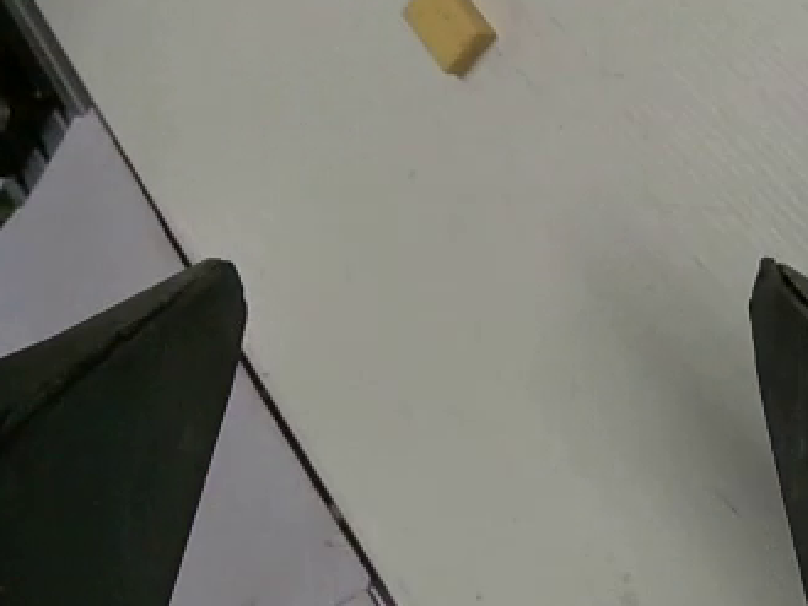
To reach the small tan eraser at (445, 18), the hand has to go left.
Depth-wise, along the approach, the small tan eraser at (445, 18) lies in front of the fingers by 19.1 centimeters.
